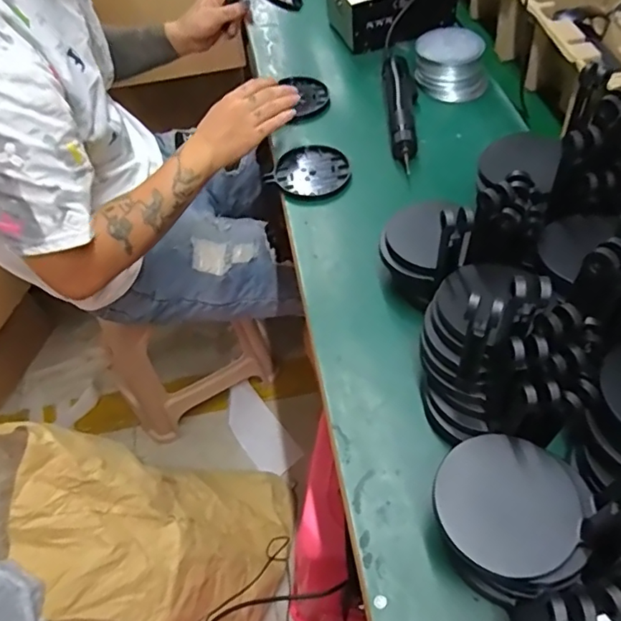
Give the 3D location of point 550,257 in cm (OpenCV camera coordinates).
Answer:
(22.2, -4.9, 48.8)

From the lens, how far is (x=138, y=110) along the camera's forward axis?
1037mm

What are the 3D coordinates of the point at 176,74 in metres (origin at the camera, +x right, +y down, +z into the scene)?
(-0.256, -0.453, 1.012)

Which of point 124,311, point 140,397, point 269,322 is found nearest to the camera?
point 124,311

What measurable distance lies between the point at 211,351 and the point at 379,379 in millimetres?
936

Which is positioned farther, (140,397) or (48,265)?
(140,397)

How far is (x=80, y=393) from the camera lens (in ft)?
4.320

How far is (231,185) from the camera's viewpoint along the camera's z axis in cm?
98.8

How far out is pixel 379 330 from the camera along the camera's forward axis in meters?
0.566

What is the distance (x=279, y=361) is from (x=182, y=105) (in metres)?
0.628

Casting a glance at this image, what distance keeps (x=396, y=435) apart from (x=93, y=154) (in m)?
0.516

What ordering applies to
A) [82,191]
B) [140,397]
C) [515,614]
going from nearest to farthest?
[515,614]
[82,191]
[140,397]

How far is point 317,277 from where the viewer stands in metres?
0.601

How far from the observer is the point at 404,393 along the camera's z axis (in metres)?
0.515

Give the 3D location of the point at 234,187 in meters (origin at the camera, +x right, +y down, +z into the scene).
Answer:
(-0.144, -0.231, 0.993)

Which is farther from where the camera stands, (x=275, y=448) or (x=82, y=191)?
(x=275, y=448)

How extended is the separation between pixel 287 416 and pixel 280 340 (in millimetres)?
192

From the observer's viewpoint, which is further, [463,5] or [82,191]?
[463,5]

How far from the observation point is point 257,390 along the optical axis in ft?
4.346

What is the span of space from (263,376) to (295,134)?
0.706 m

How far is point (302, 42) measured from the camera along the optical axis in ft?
2.967

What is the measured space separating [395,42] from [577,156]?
49.9 centimetres

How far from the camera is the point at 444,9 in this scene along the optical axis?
32.87 inches
